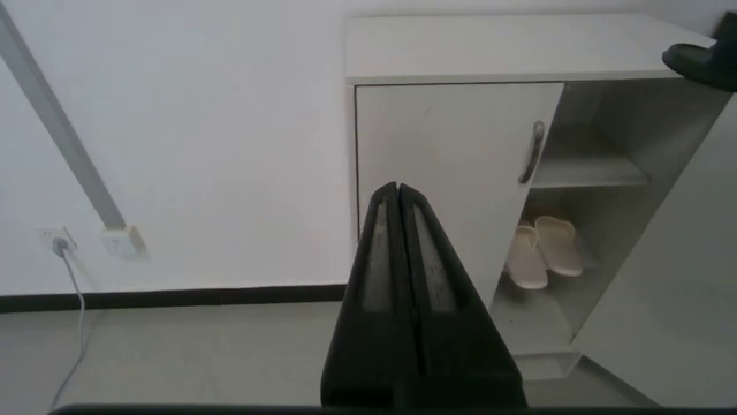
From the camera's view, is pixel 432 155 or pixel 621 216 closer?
pixel 432 155

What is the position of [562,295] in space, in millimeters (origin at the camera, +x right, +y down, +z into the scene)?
(426, 179, 822)

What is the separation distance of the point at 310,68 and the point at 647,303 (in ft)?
2.216

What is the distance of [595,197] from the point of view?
0.703 metres

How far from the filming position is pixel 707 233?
51.7 cm

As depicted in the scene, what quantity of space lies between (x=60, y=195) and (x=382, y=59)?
736 mm

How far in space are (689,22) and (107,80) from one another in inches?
37.92

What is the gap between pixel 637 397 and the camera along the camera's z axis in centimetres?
82.2

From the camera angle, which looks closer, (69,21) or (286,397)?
(69,21)

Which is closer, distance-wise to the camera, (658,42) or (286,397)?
(658,42)

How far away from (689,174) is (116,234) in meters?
1.009

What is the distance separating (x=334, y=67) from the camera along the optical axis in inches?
24.43

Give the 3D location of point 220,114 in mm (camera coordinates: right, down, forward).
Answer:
(-258, -174, 668)

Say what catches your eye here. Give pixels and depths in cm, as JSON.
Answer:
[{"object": "shelf", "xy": [587, 172], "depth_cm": 58.8}, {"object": "pale slippers", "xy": [546, 251], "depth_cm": 70.0}]

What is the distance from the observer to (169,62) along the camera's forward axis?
61.0cm

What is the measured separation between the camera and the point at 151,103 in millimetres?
649

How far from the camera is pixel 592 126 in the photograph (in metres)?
0.704

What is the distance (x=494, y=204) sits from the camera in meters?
0.502
